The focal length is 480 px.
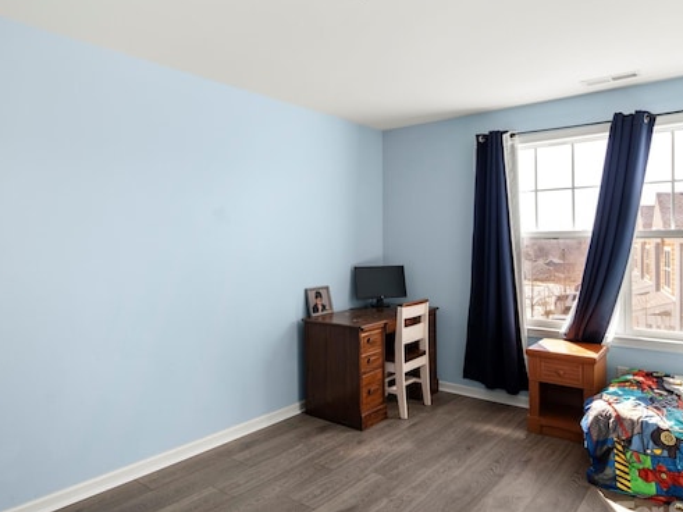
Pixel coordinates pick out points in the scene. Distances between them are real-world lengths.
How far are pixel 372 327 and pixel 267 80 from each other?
1915mm

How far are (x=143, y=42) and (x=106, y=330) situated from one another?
162 centimetres

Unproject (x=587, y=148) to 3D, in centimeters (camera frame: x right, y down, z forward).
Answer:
(192, -85, 387)

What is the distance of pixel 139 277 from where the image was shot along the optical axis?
281cm

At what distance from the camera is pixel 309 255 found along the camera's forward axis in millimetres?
4015

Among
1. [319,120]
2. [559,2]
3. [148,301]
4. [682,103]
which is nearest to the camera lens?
[559,2]

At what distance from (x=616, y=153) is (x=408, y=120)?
1.70m

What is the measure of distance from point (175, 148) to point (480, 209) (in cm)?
252

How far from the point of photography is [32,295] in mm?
2340

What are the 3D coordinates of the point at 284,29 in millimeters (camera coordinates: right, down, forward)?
(-301, -1179, 2465)

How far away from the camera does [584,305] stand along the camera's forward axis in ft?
12.0

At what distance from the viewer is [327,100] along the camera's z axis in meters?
3.77

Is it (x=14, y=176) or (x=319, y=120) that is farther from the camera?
(x=319, y=120)

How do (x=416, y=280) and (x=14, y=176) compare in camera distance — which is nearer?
(x=14, y=176)

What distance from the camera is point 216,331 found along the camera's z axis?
3.25 meters

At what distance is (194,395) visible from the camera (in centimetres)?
311

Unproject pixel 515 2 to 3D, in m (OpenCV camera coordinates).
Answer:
(0.80, -1.17, 2.25)

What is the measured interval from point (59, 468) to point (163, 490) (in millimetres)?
563

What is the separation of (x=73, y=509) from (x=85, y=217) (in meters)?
1.54

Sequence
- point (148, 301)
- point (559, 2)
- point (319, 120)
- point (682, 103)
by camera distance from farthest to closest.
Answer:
point (319, 120) > point (682, 103) > point (148, 301) > point (559, 2)

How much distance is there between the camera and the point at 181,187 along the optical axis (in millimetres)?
3028

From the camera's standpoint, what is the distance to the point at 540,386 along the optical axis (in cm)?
363

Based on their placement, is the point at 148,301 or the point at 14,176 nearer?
the point at 14,176
